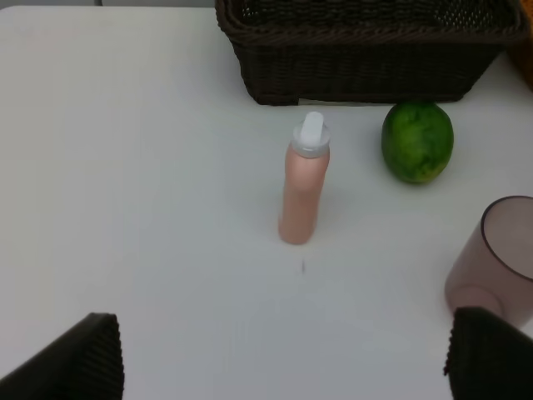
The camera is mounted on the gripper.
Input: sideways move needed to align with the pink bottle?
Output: 2 centimetres to the right
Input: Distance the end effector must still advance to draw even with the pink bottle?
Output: 24 centimetres
